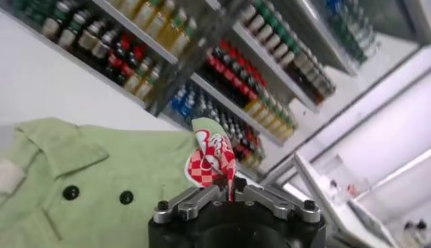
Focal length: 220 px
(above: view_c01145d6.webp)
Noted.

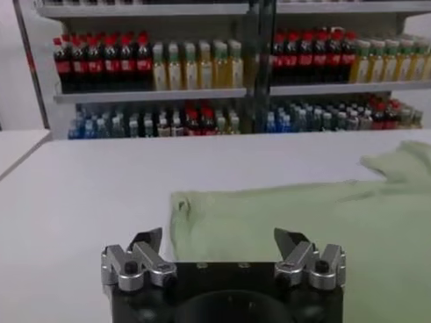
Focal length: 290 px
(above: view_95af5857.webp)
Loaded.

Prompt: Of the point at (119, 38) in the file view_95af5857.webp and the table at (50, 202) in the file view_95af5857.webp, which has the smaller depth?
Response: the table at (50, 202) in the file view_95af5857.webp

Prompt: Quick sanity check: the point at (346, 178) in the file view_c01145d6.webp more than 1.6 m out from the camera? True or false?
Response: true

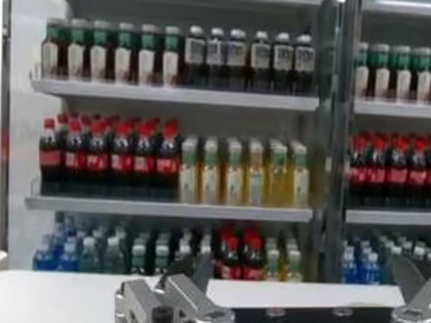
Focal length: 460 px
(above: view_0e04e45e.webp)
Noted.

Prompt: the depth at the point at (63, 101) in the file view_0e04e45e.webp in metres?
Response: approx. 1.81 m

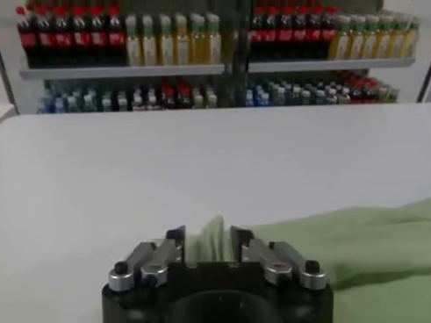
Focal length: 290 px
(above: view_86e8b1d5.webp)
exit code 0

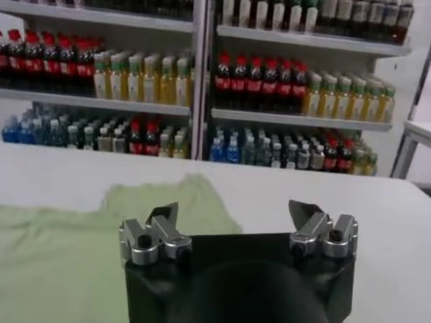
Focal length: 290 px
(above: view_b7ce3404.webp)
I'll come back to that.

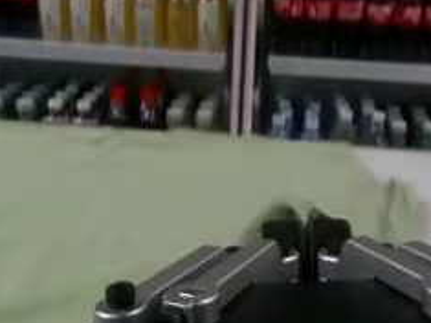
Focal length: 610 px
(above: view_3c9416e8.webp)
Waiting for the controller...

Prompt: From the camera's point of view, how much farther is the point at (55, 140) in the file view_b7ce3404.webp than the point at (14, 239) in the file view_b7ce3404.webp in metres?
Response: approx. 1.11 m

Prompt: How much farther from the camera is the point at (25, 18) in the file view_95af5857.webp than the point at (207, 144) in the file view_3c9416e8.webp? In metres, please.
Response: 0.48 m

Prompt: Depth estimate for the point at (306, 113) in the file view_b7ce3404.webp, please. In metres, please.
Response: approx. 1.37 m

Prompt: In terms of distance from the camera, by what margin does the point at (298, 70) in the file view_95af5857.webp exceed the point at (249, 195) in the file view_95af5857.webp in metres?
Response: approx. 1.02 m

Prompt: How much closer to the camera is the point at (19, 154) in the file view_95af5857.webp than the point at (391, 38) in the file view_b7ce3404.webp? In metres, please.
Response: 0.75 m

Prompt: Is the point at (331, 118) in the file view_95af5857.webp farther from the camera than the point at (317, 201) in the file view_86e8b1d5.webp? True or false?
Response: true

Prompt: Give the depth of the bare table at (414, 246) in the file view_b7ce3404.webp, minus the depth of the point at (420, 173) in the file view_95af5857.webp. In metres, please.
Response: -0.10 m

